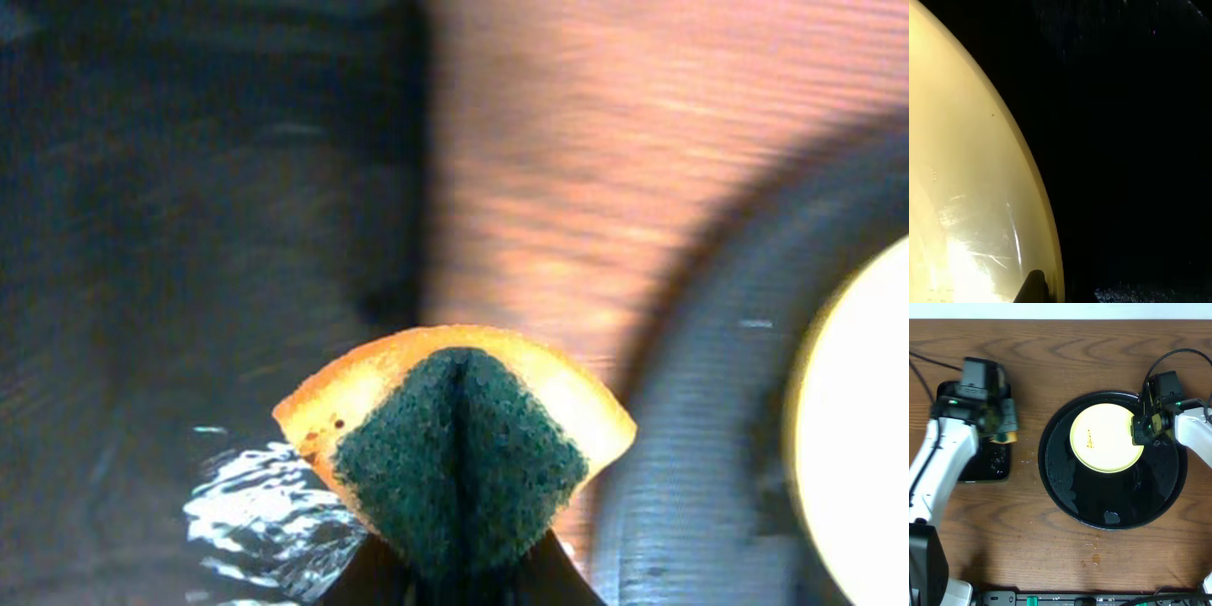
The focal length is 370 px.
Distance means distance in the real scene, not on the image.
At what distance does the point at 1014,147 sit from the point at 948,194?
0.023 meters

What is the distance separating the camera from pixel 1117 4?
0.086 meters

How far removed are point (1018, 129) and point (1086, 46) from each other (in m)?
0.025

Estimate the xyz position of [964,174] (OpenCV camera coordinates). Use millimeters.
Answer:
(-25, 6, 95)

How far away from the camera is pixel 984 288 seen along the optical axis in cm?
10.0

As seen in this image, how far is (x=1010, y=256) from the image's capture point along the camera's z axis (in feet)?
0.317

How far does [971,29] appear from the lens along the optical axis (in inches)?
3.44

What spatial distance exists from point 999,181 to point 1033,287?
2.8 cm

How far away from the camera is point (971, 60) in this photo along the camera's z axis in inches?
3.48

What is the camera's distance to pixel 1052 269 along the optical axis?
0.094 m

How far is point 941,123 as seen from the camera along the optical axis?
0.307 feet

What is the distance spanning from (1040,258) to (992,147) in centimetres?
3.1

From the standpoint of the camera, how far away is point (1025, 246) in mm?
95

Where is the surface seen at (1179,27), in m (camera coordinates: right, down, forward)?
(0.027, -0.028, 0.085)

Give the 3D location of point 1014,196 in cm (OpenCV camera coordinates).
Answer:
(-1.2, 1.1, 9.4)

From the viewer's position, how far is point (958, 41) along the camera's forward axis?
0.088 metres
